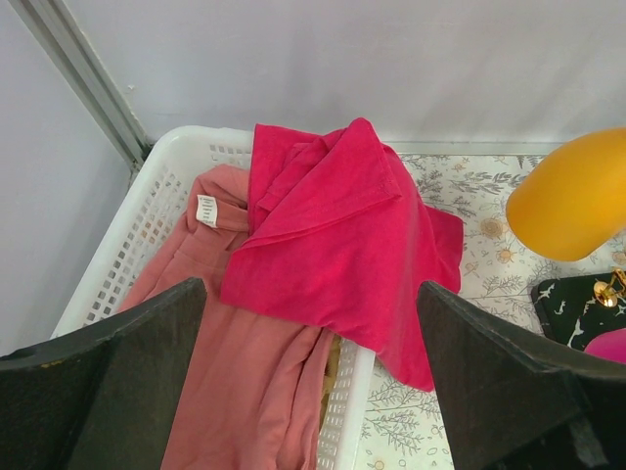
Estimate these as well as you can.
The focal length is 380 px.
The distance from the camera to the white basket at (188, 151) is 17 inches.
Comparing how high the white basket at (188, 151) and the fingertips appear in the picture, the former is higher.
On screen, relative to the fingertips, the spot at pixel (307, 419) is lower.
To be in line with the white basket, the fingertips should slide 5 inches left.
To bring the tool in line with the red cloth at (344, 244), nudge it right.
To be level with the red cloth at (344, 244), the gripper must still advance 5 inches.
